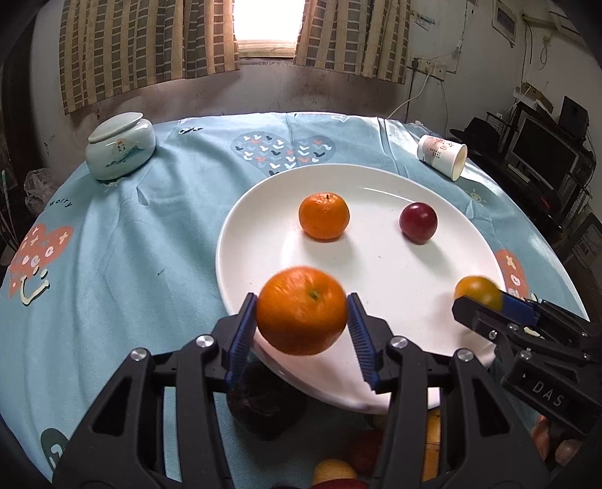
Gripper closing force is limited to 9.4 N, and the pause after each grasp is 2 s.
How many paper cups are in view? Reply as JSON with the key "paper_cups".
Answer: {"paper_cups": 1}
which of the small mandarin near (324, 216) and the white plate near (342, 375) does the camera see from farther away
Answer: the small mandarin
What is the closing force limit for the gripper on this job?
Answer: The closing force limit is 9.4 N.
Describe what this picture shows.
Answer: A black gripper holds an orange citrus fruit over a large white plate with other fruit on it, on a table covered with a light blue patterned cloth.
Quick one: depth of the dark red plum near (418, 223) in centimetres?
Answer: approx. 20.3 cm
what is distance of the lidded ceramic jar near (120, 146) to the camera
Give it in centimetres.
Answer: approx. 24.9 cm
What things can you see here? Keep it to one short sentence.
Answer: I can see a gripper, a white plate, various fruits, a lidded jar, a paper cup, a blue tablecloth, curtains and a monitor.
